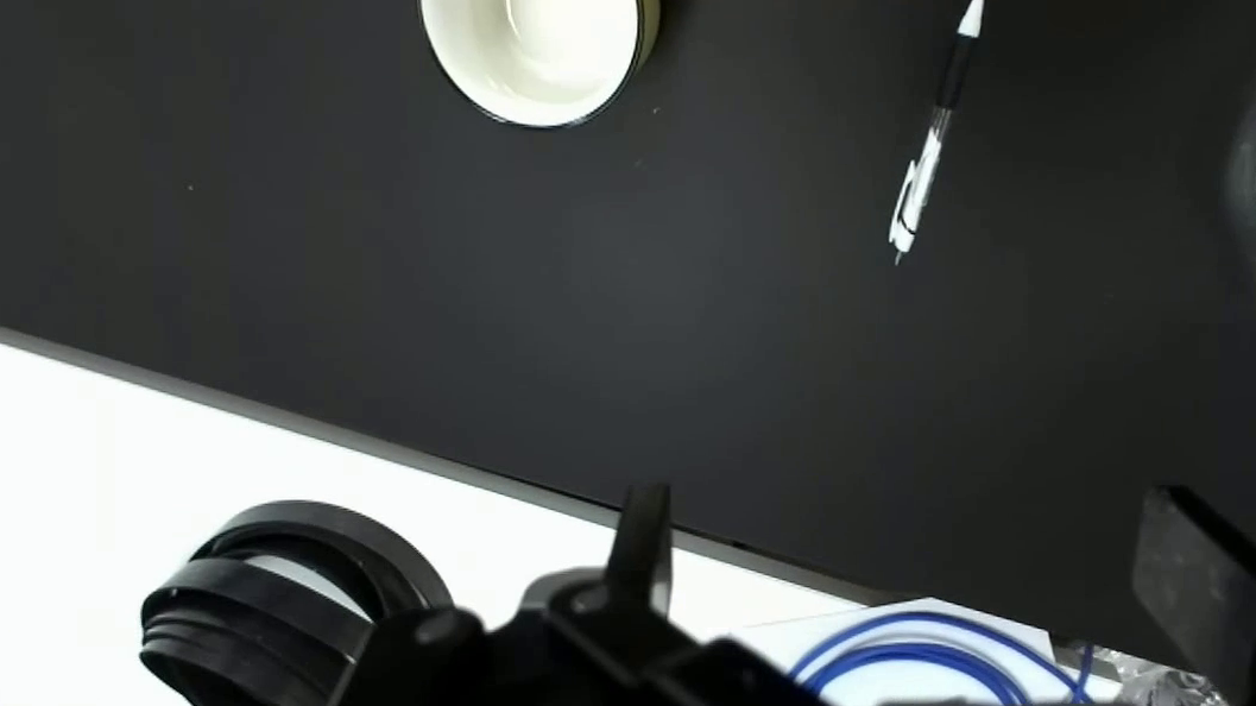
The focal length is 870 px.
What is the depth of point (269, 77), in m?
0.47
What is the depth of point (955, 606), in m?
0.63
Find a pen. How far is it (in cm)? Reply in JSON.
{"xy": [919, 183], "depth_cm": 47.0}
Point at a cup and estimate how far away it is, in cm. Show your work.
Pixel: (547, 48)
Edge pixels: (435, 54), (638, 54)
Apparent size = 638 - 435 = 203 px
Actual size ≈ 8.8 cm
Depth = focal length × actual size / apparent size = 870 × 8.8 / 203 = 37.7 cm
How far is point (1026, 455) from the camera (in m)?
0.55
